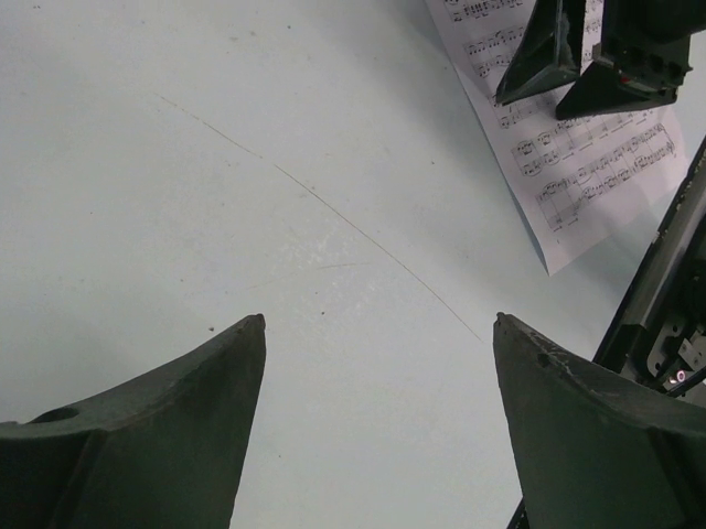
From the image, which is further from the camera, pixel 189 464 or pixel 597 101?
pixel 597 101

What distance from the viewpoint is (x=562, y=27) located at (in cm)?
27.8

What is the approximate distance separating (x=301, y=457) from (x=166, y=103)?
0.22 m

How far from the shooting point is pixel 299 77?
301mm

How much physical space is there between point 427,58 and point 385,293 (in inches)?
6.77

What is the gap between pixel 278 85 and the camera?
0.30 meters

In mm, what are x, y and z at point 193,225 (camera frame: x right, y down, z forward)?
(-89, -22, 273)

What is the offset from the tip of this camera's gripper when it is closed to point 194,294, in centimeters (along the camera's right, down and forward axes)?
(-9.7, -0.2, 12.1)

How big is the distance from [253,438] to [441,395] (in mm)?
126

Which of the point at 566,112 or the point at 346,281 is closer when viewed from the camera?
the point at 346,281

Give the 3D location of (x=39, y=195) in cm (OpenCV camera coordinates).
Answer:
(-15.7, -3.5, 24.8)

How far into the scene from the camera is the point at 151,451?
0.253 ft

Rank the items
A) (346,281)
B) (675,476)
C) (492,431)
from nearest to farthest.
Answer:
(675,476), (346,281), (492,431)

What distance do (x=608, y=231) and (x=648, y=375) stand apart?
12.3cm

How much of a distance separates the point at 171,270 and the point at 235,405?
0.550 feet

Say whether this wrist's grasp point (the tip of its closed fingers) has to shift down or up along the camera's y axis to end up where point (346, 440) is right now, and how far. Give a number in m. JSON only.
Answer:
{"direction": "down", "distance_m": 0.090}

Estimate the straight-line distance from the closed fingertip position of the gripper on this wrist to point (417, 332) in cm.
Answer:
17.3

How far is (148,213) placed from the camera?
0.27m

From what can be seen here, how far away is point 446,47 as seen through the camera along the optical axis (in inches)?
13.43

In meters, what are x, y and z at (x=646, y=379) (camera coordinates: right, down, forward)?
(0.245, 0.096, 0.374)

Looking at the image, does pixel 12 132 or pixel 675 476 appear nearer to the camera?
pixel 675 476

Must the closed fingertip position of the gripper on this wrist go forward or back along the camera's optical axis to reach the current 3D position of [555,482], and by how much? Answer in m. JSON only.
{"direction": "back", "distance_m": 0.055}

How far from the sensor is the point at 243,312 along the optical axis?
0.28m

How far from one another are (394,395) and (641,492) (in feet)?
0.82

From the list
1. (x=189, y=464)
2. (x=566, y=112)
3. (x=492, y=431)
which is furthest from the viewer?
(x=566, y=112)

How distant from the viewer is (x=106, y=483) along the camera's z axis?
2.57 inches

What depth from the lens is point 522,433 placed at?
0.12 m
